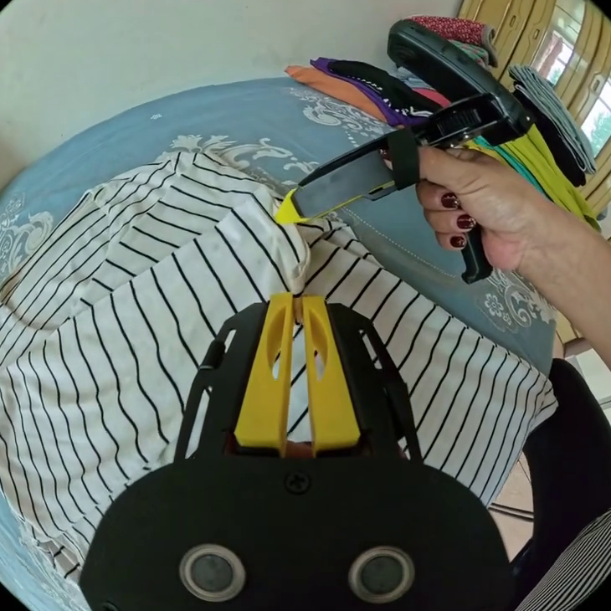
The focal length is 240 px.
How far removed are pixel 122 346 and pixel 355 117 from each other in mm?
977

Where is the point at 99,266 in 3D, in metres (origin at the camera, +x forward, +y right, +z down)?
(0.318, -0.365, -0.069)

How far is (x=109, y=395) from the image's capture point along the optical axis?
0.245 m

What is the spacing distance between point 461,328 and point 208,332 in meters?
0.410

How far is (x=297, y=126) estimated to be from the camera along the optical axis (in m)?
0.596

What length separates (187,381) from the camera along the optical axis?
0.278 metres

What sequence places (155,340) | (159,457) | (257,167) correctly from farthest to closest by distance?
1. (257,167)
2. (155,340)
3. (159,457)

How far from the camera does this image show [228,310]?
32.7cm

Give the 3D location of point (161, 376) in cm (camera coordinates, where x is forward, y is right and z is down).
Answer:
(27.4, -19.4, 9.6)

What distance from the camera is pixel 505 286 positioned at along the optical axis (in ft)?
1.496

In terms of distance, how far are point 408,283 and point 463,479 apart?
0.347 metres

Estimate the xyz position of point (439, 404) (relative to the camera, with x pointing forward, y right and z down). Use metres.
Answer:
(0.303, 0.202, 0.147)

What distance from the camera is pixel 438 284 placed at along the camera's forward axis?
41.7cm

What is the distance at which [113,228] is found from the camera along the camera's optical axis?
347 millimetres

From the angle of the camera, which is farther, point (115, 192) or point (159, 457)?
point (115, 192)

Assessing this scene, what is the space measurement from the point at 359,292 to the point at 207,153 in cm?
47.0

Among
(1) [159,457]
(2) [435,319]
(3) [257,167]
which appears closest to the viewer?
(1) [159,457]

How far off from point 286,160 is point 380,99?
22.19 inches

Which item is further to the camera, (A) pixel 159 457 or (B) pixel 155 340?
(B) pixel 155 340

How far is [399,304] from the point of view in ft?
1.199

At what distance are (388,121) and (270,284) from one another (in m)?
0.856

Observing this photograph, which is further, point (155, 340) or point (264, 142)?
point (264, 142)

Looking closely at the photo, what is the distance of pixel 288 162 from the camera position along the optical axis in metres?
0.506
